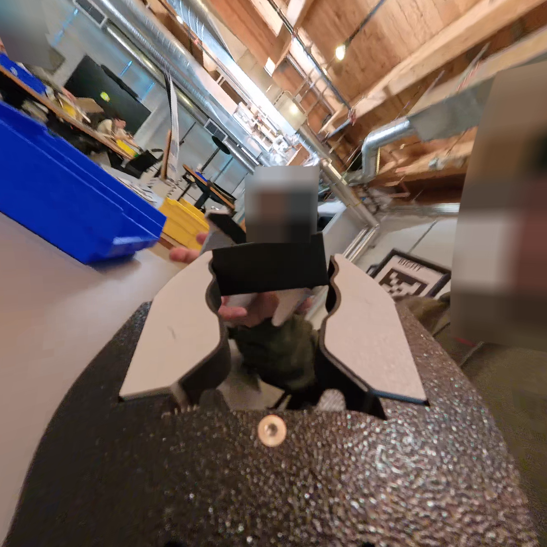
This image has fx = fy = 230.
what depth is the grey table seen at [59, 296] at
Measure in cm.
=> ~25.5 centimeters.
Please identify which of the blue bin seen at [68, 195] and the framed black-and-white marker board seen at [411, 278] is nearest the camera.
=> The blue bin.
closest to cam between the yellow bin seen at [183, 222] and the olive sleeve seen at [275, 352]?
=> The olive sleeve.
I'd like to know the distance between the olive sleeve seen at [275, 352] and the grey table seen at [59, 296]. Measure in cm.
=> ~26.8 centimeters.
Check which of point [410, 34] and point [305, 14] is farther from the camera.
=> Point [305, 14].
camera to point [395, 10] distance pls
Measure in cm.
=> ~220.6 centimeters.
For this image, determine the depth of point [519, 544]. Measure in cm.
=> ~3.9 centimeters.
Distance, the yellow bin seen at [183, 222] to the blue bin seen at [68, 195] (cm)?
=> ~47.9 centimeters.
